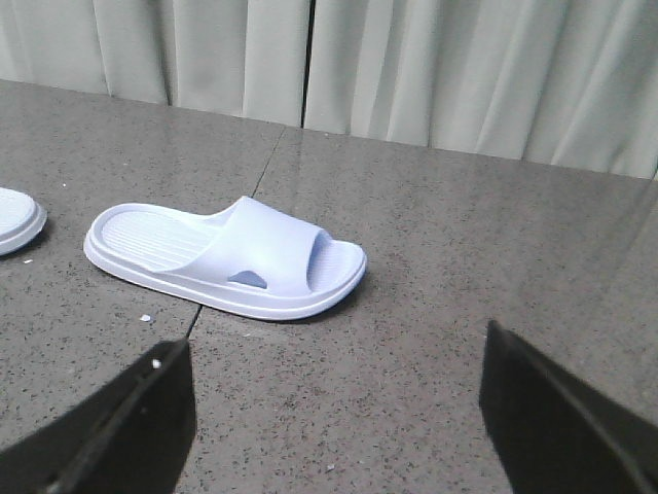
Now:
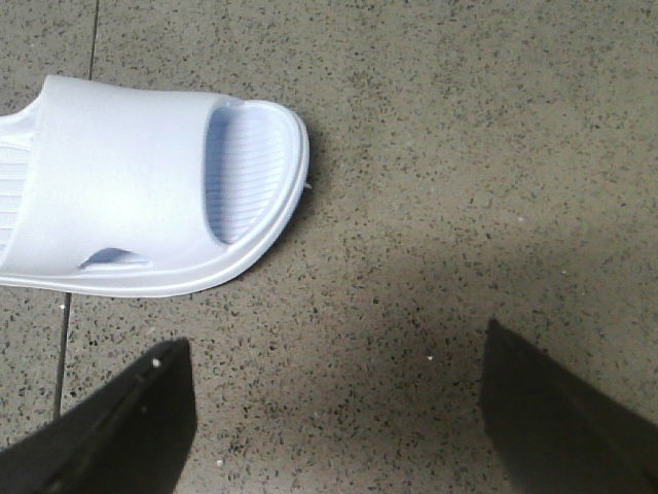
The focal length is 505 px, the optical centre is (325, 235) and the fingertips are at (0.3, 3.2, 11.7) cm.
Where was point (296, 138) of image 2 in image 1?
[360, 258]
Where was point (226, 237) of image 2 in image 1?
[312, 288]
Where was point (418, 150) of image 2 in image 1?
[425, 293]
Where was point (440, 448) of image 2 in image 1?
[424, 436]
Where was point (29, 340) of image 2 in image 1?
[169, 322]
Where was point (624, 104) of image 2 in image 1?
[549, 301]
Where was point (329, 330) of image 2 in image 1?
[359, 360]
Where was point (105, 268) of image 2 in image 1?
[240, 284]
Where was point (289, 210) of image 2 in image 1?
[350, 286]
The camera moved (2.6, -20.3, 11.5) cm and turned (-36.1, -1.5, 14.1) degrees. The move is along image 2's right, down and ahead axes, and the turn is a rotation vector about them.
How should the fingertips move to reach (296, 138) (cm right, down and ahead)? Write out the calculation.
In image 1: (360, 258)
Lens distortion: small
Corrected for the turn = (360, 258) rotated by (36.1, 1.5, -14.1) degrees = (342, -110)
Parallax in y = -110 - 138 = -248 px
Pixels from centre = -110 - 235 = -345 px
Depth = (focal length * move down - pixels from centre * move ahead) / parallax = (505 * (-20.3) - (-345) * 11.5) / (-248) = (-10251.5 - (-3967.5)) / (-248) = -6284 / (-248) = 25.3 cm
Right of the camera = (x - centre x) * depth / focal length = (296 - 325) * 25.3 / 505 = -1.5 cm
Down from the camera = (y - centre y) * depth / focal length = (138 - 235) * 25.3 / 505 = -4.9 cm
From the fingertips = (right, down, depth) - fingertips = (-1.5, -4.9, 25.3) - (0.3, 3.2, 11.7) = (-1.8, -8.1, 13.6) cm
Between the fingers? no
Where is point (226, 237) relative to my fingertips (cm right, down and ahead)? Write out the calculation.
In image 1: (312, 288)
Lens distortion: small
Corrected for the turn = (312, 288) rotated by (36.1, 1.5, -14.1) degrees = (296, -54)
Parallax in y = -54 - 237 = -291 px
Pixels from centre = -54 - 235 = -289 px
Depth = (focal length * move down - pixels from centre * move ahead) / parallax = (505 * (-20.3) - (-289) * 11.5) / (-291) = (-10251.5 - (-3323.5)) / (-291) = -6928 / (-291) = 23.8 cm
Right of the camera = (x - centre x) * depth / focal length = (226 - 325) * 23.8 / 505 = -4.7 cm
Down from the camera = (y - centre y) * depth / focal length = (237 - 235) * 23.8 / 505 = 0.1 cm
From the fingertips = (right, down, depth) - fingertips = (-4.7, 0.1, 23.8) - (0.3, 3.2, 11.7) = (-5.0, -3.1, 12.1) cm
Between the fingers? no
